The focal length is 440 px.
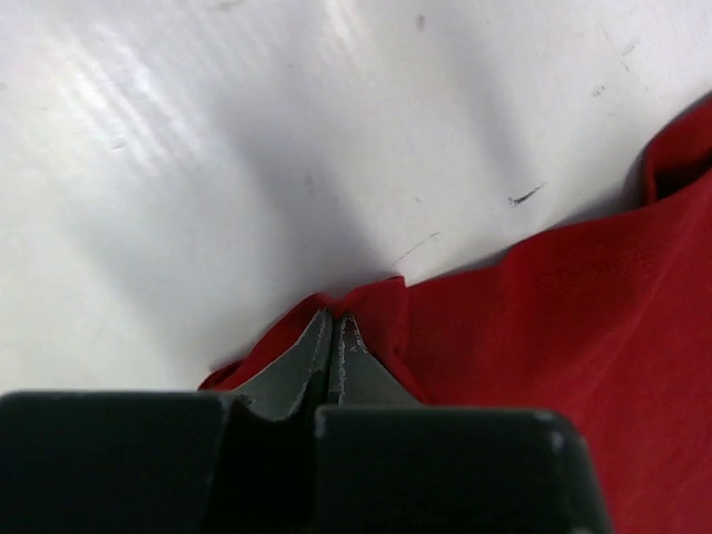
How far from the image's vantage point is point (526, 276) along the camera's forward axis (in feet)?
0.56

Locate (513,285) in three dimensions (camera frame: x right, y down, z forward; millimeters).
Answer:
(62, 6, 170)

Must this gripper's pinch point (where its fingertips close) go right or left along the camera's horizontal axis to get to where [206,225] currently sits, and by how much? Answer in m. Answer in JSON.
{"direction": "left", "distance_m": 0.042}

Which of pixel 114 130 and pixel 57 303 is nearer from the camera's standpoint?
pixel 114 130

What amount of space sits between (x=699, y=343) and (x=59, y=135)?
0.27 metres

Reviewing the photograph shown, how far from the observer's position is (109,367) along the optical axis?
0.16 meters

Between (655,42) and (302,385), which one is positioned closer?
(302,385)

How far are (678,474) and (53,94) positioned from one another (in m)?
0.35

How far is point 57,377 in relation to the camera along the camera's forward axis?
15.7cm

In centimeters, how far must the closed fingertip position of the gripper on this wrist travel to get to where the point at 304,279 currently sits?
2.0

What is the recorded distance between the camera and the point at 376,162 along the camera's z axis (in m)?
0.14

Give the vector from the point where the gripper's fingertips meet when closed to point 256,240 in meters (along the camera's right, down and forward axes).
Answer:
(-0.027, -0.027, -0.002)

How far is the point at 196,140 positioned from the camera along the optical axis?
12.8 cm

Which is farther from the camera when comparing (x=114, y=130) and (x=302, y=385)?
(x=114, y=130)

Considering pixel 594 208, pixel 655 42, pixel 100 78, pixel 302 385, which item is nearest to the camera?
pixel 302 385

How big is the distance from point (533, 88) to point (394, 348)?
4.00 inches

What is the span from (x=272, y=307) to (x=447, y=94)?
0.09 m

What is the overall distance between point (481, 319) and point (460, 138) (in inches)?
2.79

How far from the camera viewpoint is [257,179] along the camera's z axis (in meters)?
0.14

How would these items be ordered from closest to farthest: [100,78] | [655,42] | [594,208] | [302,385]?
[302,385] → [100,78] → [655,42] → [594,208]

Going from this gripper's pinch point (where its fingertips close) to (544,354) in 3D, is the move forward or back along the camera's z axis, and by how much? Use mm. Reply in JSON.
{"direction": "forward", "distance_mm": 26}

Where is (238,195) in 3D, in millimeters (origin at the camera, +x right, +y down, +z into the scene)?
(-37, -24, 139)

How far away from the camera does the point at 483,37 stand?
0.13 meters

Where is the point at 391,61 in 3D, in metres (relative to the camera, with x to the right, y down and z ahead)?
(0.011, -0.062, 0.128)

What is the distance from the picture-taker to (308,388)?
0.08 metres

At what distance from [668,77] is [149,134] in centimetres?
17.0

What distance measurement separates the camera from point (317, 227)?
0.488 ft
